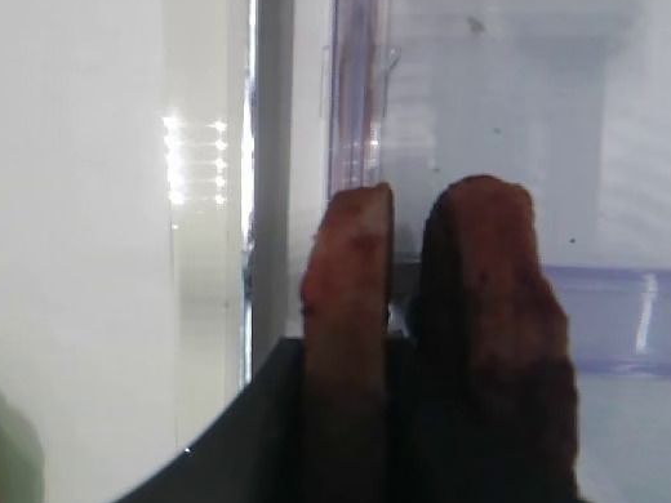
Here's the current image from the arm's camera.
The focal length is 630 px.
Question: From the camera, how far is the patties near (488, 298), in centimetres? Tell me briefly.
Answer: The camera sees the patties near (488, 298) at a depth of 10.4 centimetres.

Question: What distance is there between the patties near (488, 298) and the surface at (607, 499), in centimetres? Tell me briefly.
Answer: Taking depth into account, the patties near (488, 298) and the surface at (607, 499) are 14.1 centimetres apart.

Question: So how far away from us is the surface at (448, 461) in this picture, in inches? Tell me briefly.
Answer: The camera is separated from the surface at (448, 461) by 3.0 inches.

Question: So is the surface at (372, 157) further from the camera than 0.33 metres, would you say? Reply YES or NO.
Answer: NO

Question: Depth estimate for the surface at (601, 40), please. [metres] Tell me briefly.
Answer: From the lens, the surface at (601, 40) is about 0.177 metres away.

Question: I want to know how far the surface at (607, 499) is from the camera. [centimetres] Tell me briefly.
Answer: The surface at (607, 499) is at a depth of 20.7 centimetres.

